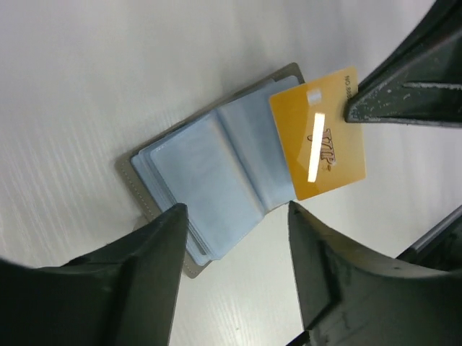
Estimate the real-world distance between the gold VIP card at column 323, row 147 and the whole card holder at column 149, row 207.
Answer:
roughly 0.123 m
